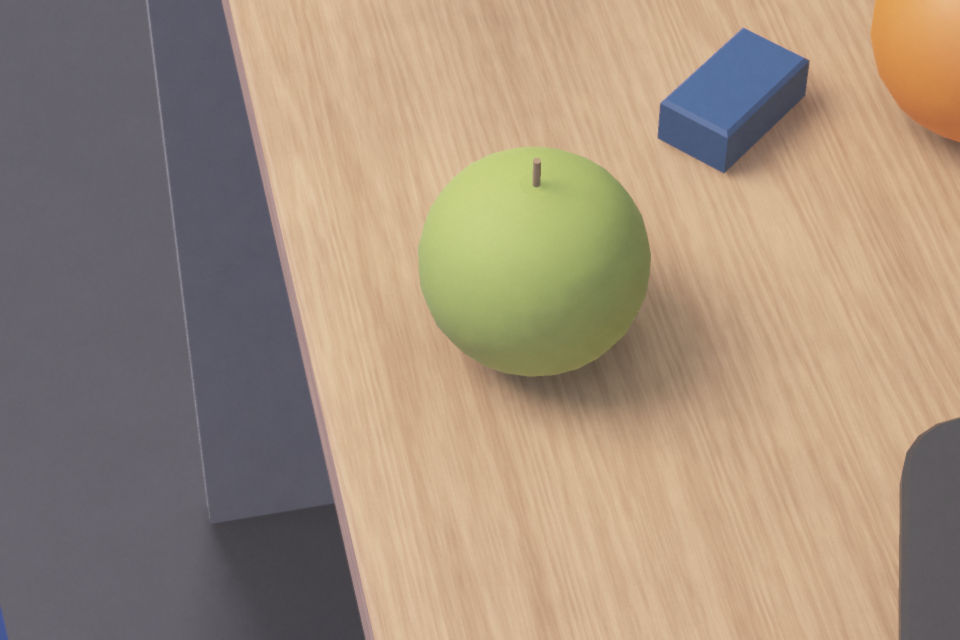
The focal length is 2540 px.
**Estimate how far from the lens the spot at (921,527) is.
A: 115 in
B: 30 in
C: 15 in
D: 59 in**
B: 30 in

**So how far is the spot at (873,431) from the spot at (891,10)?
A: 2 in
B: 6 in
C: 4 in
D: 1 in**
B: 6 in

**Camera-to-block at (733,99) range?
A: 69 in
B: 34 in
C: 281 in
D: 140 in**
B: 34 in

